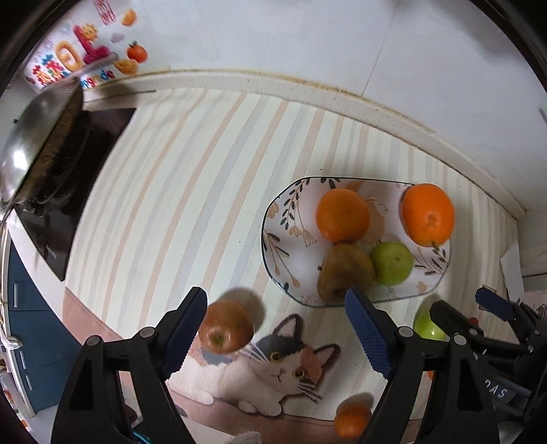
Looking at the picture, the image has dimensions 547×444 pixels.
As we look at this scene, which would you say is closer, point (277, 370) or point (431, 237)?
point (431, 237)

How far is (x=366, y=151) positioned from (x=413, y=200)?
12.3cm

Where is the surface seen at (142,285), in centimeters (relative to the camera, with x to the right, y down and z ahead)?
(-19.2, 7.8, 25.4)

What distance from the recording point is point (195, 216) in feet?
0.903

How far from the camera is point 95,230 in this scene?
27.2 cm

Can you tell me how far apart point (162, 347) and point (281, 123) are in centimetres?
33.4

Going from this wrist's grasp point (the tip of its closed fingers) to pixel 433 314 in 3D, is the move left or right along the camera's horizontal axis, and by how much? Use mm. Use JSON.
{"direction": "right", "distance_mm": 121}

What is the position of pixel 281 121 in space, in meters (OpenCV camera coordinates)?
(0.010, -0.179, 0.308)

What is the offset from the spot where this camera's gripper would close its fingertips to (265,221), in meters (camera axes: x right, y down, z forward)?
(-0.010, -0.047, 0.112)

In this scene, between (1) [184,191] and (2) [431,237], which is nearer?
(2) [431,237]

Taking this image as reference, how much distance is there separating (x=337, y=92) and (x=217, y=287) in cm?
34.4

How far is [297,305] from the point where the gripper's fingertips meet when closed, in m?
0.135

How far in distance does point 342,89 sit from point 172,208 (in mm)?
326

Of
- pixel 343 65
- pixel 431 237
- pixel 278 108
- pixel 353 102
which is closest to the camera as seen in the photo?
pixel 431 237

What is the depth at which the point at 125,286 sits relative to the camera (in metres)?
0.253

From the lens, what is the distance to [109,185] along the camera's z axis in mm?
289

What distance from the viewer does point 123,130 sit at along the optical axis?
31.6 centimetres

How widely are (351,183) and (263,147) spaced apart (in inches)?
5.49

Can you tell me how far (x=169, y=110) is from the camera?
32.1 centimetres

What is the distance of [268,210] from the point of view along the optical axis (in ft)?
0.803

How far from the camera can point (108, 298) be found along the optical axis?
0.813ft

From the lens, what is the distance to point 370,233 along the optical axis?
0.260 metres

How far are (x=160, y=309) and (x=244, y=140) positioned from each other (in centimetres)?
27.9

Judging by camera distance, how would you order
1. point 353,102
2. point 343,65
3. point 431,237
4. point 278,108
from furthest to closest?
1. point 278,108
2. point 353,102
3. point 343,65
4. point 431,237

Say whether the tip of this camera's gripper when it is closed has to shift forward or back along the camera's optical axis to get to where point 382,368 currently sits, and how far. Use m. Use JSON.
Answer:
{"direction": "back", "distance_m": 0.068}

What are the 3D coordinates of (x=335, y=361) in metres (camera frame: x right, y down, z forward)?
(0.080, 0.171, 0.231)
